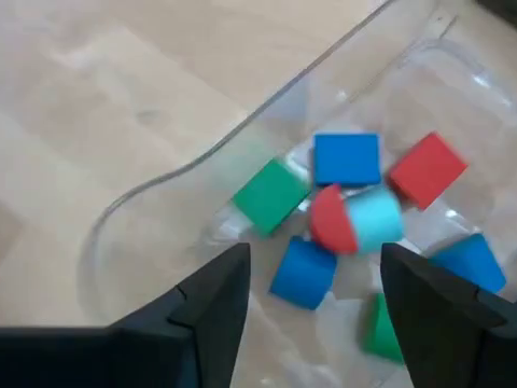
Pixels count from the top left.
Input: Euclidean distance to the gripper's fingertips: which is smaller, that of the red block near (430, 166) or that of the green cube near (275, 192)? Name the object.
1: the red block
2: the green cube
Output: 2
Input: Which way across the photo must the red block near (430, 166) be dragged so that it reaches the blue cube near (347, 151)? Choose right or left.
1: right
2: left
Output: 2
